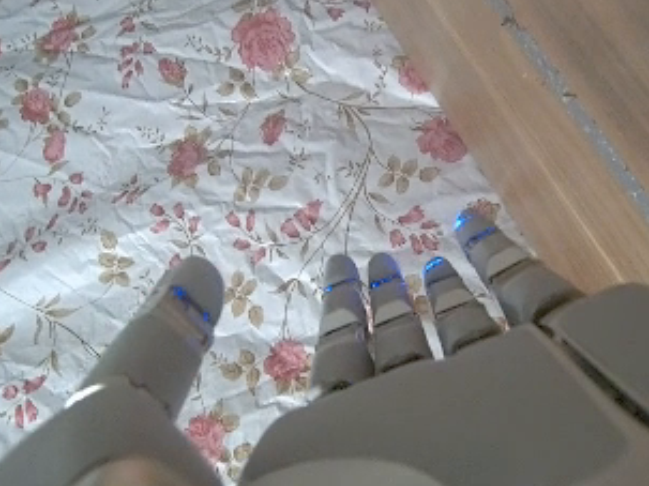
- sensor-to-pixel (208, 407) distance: 537 millimetres
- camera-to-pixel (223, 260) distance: 584 millimetres
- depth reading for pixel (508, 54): 317 millimetres
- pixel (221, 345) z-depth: 560 millimetres
